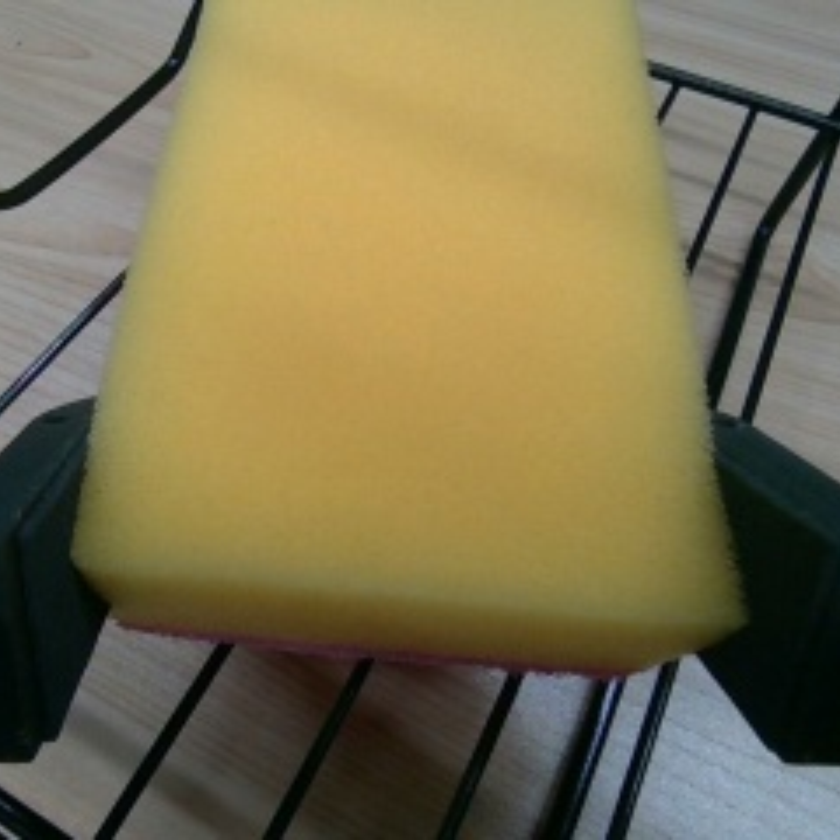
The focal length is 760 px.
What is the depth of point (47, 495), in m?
0.074
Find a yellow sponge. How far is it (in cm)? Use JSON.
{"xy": [404, 481], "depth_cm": 7.6}
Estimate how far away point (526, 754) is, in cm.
12.5
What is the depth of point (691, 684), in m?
0.131
